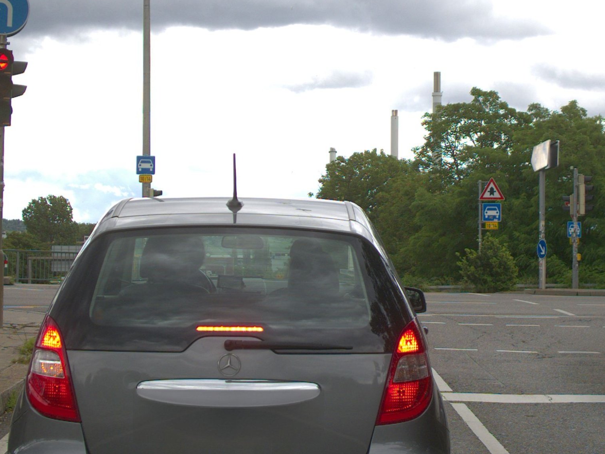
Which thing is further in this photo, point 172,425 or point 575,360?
point 575,360

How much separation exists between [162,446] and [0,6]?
36.6 ft

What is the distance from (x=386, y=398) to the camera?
510 centimetres

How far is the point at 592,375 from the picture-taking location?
13.2m

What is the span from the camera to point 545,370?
13857 mm

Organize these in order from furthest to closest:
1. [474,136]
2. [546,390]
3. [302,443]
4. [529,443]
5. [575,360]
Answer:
[474,136] → [575,360] → [546,390] → [529,443] → [302,443]

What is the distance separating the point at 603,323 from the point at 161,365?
16224 mm

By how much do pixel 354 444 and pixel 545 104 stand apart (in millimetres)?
57074

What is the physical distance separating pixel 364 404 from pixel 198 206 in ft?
3.88

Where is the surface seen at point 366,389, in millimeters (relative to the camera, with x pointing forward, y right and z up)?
(5100, 240, -603)

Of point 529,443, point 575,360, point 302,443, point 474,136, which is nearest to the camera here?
point 302,443

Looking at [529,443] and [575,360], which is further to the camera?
[575,360]

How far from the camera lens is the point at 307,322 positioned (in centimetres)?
520

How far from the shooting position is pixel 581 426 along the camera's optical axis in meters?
10.0

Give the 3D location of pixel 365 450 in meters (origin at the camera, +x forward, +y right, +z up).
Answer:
(5.03, 0.23, -0.82)

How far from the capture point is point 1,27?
15.3 m

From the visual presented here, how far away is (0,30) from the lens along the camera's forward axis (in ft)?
50.2

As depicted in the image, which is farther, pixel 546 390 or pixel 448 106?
pixel 448 106

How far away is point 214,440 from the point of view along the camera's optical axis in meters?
5.03

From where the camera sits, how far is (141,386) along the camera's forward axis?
5.08m

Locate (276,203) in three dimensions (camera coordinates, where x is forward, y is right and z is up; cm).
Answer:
(603, -11, 10)

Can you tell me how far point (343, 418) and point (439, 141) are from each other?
69.8 meters

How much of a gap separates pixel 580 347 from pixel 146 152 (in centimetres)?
2842
